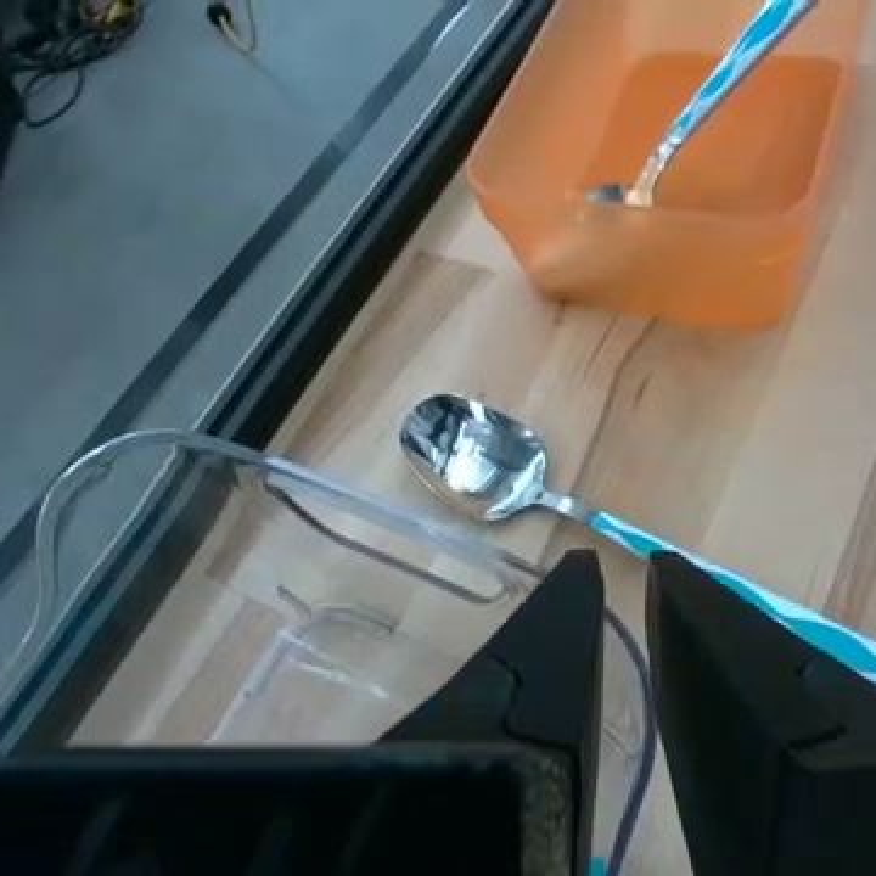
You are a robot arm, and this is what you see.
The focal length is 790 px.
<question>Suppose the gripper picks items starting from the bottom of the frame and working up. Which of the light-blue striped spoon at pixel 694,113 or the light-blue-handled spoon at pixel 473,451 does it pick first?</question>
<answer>the light-blue-handled spoon</answer>
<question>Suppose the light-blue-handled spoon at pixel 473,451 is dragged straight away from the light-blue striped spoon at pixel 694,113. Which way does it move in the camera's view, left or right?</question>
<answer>left</answer>
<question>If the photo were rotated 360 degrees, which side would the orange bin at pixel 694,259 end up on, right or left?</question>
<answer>right</answer>
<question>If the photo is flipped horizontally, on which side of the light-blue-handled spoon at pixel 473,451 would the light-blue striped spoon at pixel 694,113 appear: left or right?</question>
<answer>left</answer>
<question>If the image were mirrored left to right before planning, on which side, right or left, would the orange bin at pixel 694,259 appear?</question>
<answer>left</answer>
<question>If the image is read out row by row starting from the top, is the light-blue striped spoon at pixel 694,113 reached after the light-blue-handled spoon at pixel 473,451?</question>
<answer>no</answer>
